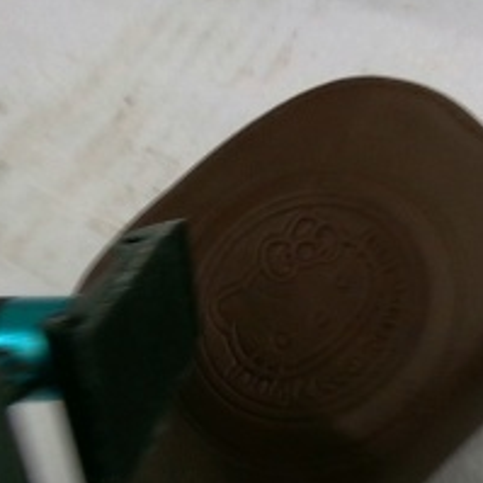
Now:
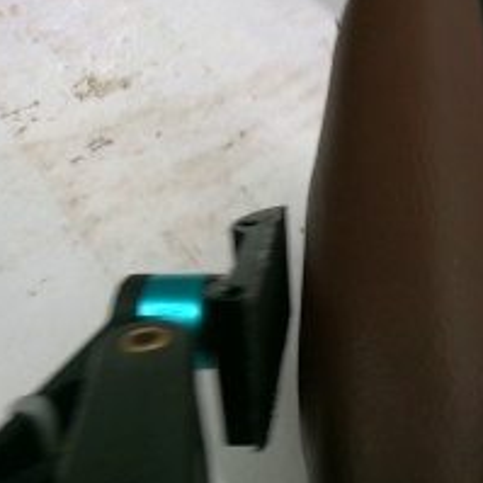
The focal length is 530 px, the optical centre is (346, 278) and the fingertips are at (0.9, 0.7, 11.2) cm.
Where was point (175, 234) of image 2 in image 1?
[100, 219]
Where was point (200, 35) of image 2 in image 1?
[51, 27]
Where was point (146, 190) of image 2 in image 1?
[57, 192]
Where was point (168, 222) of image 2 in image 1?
[89, 211]
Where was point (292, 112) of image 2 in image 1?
[168, 58]
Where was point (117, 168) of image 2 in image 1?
[22, 185]
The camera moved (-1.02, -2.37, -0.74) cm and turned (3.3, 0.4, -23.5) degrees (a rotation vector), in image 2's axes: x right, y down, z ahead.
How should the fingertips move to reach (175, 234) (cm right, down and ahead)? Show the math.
In image 1: (100, 219)
Lens distortion: small
Corrected for the turn = (100, 219) rotated by (-3.3, -0.4, 23.5) degrees = (136, 156)
Disparity in y = 156 - 234 = -78 px
Pixels from centre = 156 - 278 = -122 px
Depth = (focal length * move down - pixels from centre * move ahead) / disparity = (530 * (-2.37) - (-122) * (-0.74)) / (-78) = (-1256.1 - 90.28) / (-78) = -1346.38 / (-78) = 17.3 cm
Right of the camera = (x - centre x) * depth / focal length = (175 - 346) * 17.3 / 530 = -5.6 cm
Down from the camera = (y - centre y) * depth / focal length = (234 - 278) * 17.3 / 530 = -1.4 cm
From the fingertips = (right, down, depth) - fingertips = (-5.6, -1.4, 17.3) - (0.9, 0.7, 11.2) = (-6.5, -2.1, 6.1) cm
Would the fingertips close on that exact spot? no
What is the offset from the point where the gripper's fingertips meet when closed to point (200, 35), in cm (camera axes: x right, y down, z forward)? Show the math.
In image 1: (51, 27)
Lens distortion: small
Corrected for the turn = (51, 27) rotated by (-3.3, -0.4, 23.5) degrees = (171, -32)
Disparity in y = -32 - 35 = -67 px
Pixels from centre = -32 - 278 = -310 px
Depth = (focal length * move down - pixels from centre * move ahead) / disparity = (530 * (-2.37) - (-310) * (-0.74)) / (-67) = (-1256.1 - 229.4) / (-67) = -1485.5 / (-67) = 22.2 cm
Right of the camera = (x - centre x) * depth / focal length = (200 - 346) * 22.2 / 530 = -6.1 cm
Down from the camera = (y - centre y) * depth / focal length = (35 - 278) * 22.2 / 530 = -10.2 cm
From the fingertips = (right, down, depth) - fingertips = (-6.1, -10.2, 22.2) - (0.9, 0.7, 11.2) = (-7.0, -10.9, 11.0) cm
Would the fingertips close on that exact spot? no
